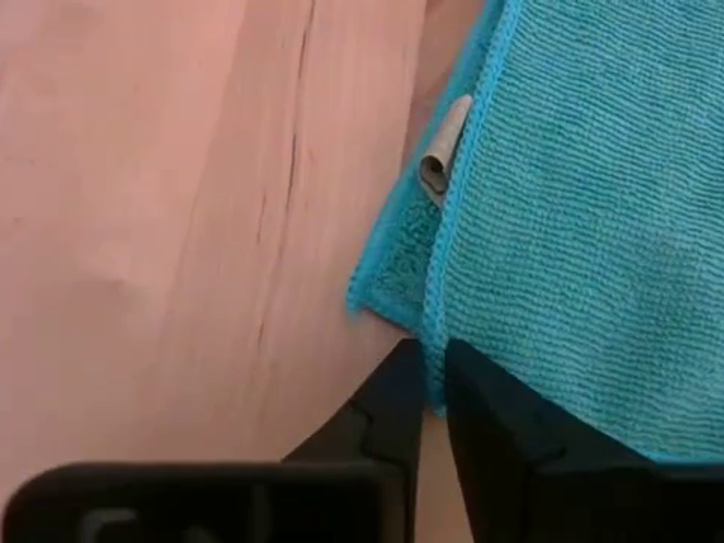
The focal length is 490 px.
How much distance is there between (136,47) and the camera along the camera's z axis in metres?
0.119

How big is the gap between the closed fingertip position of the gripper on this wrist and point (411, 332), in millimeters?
9

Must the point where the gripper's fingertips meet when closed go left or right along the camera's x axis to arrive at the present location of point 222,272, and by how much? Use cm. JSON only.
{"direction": "left", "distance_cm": 4.8}

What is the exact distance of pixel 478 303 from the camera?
11.0cm

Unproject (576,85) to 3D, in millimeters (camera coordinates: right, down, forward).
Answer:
(55, -48, 122)

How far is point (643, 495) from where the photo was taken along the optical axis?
0.124 feet

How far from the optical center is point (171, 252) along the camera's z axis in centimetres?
11.0

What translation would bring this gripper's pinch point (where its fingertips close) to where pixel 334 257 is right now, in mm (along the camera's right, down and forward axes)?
(-24, -22, 4)

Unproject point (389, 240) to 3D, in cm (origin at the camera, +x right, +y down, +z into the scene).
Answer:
(0.7, -0.7, 11.3)

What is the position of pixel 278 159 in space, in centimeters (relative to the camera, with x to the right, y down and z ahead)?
(-1.9, -2.6, 11.6)

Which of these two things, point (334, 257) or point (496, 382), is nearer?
point (496, 382)

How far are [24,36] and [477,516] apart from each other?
14.2 cm

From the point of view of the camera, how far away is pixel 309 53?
122 millimetres

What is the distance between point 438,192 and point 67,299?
0.084 metres

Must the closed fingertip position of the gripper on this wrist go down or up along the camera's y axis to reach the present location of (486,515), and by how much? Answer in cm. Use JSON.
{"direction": "down", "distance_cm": 2.1}

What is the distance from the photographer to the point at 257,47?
0.397ft

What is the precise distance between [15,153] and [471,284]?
0.105m

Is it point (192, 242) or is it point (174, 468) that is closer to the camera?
point (174, 468)

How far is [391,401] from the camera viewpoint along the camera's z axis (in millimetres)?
74

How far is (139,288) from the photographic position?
0.108 metres

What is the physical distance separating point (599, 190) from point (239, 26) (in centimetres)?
9.8

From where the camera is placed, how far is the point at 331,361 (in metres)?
0.108

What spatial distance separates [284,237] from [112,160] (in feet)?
0.139

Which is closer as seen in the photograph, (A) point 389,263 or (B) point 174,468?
(B) point 174,468

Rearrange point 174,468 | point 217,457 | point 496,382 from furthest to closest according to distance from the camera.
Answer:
point 217,457 → point 496,382 → point 174,468

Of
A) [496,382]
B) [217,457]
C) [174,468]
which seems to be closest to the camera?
[174,468]
